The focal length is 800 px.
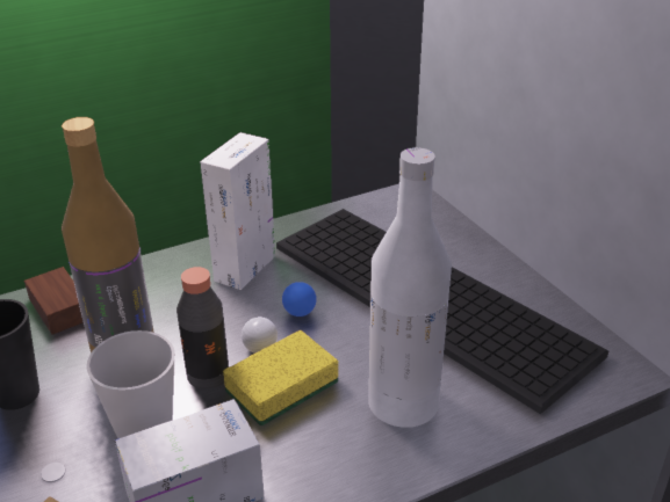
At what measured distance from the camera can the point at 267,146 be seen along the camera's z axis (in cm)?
101.2

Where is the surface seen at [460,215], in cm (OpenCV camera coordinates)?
(18.5, -5.3, 119.7)

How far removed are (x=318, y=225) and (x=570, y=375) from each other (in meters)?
0.414

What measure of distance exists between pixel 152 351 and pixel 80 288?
4.11 inches

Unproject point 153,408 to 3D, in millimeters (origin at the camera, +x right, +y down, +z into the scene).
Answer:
(-181, 158, 796)

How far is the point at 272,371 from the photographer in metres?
0.874

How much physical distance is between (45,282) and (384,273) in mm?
490

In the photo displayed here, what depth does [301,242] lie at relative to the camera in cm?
110.8

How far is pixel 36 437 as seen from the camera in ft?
2.745

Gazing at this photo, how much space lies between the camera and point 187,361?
88.2 cm

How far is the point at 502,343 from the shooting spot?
934 millimetres

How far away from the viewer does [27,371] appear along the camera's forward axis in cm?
85.3

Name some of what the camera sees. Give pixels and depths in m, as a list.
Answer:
- bottle (409, 303): 0.757 m
- block (55, 299): 0.982 m

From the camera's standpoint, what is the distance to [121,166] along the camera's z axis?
1.406 meters

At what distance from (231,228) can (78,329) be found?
8.96 inches
